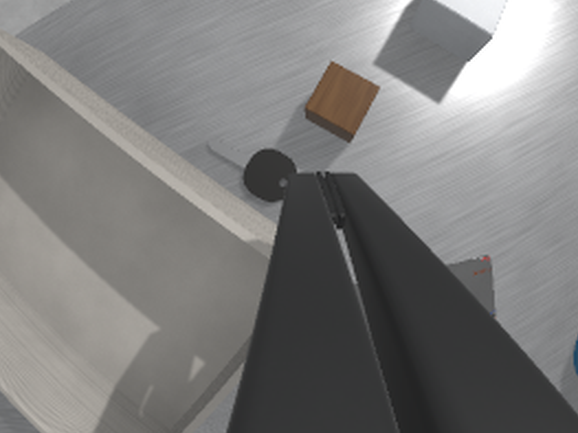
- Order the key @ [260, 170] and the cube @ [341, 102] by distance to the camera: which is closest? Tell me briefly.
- The cube is closer to the camera.
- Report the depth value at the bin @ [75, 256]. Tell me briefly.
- Maybe 0.212 m.
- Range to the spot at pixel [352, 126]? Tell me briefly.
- Looks like 0.175 m.
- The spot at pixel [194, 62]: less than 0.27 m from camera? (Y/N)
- Y
